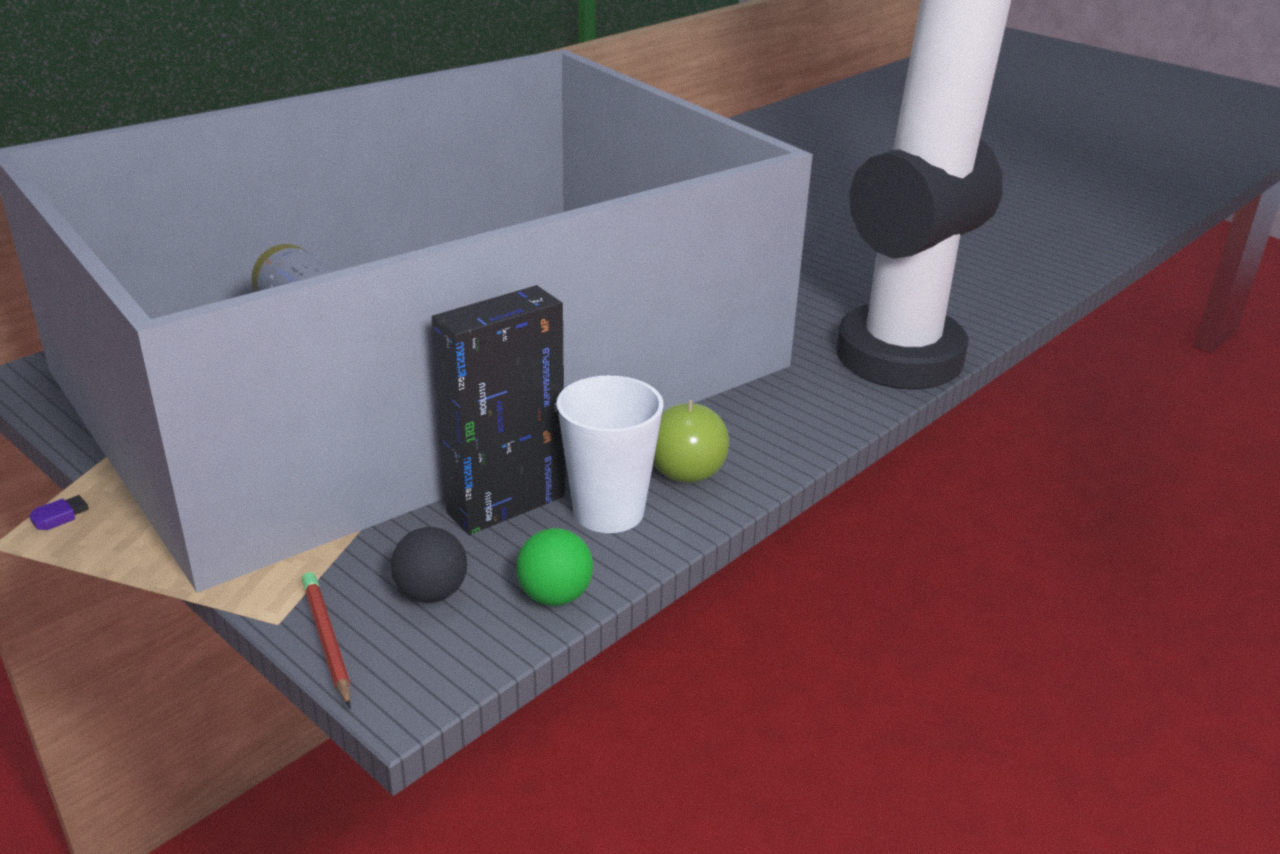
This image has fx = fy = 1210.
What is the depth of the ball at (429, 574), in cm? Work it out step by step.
Actual size ≈ 5.4 cm
Edges: (429, 527), (429, 602)
Apparent size = 602 - 527 = 75 px
Depth = focal length · actual size / apparent size = 1210 · 5.4 / 75 = 87.1 cm
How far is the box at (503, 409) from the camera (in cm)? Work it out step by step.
Actual size ≈ 9.2 cm
Edges: (439, 414), (556, 405)
Apparent size = √((556 - 439)² + (414 - 405)²) = 117 px
Depth = focal length · actual size / apparent size = 1210 · 9.2 / 117 = 95.1 cm
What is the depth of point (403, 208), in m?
1.307
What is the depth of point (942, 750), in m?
1.983
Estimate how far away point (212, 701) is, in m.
1.753
